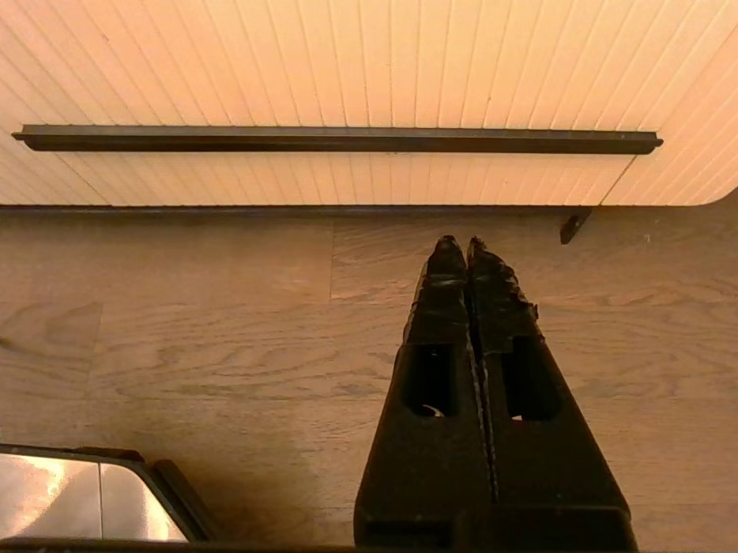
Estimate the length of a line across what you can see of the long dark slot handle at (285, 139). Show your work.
True size ≈ 66.1 cm
Edge pixels: (15, 138), (663, 141)
Apparent size = √((663 − 15)² + (141 − 138)²) = 648 px
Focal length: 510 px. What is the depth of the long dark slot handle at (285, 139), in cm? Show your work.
Depth = focal length × true size ÷ apparent size = 510 × 66.1 ÷ 648 = 52.0 cm
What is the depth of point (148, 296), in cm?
78.4
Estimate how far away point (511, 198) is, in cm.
64.9
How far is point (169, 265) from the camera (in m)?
0.80
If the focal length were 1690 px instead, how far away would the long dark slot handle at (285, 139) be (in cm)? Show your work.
Depth = focal length × true size ÷ apparent size = 1690 × 66.1 ÷ 648 = 172.4 cm
